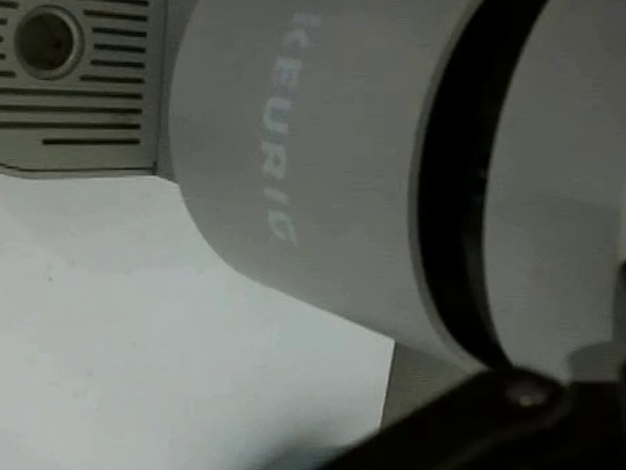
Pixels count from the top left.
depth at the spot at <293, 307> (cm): 57.9
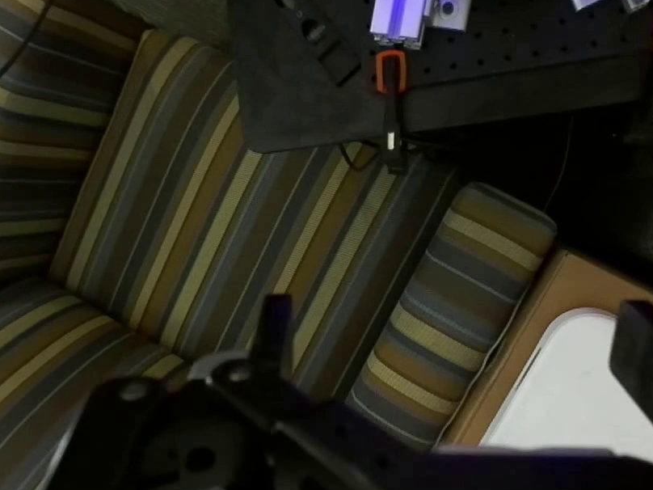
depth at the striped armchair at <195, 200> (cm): 102.6
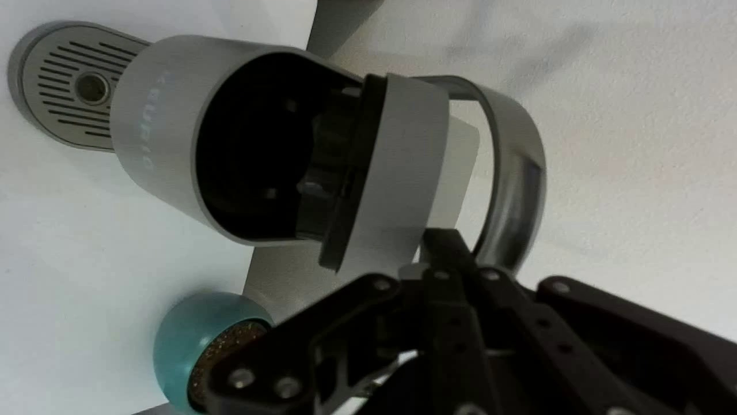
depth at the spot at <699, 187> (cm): 52.8
